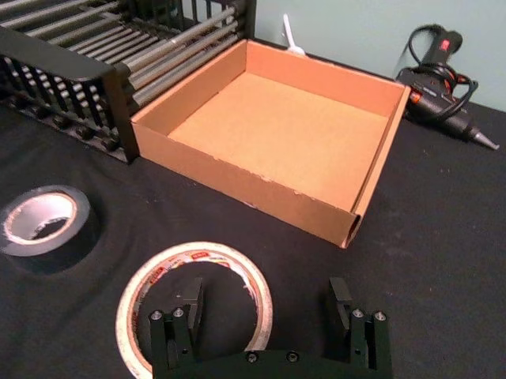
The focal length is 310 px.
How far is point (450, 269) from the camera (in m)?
0.22
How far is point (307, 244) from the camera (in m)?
0.23
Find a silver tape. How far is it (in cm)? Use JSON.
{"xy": [56, 251], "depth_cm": 19.3}
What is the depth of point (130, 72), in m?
0.24
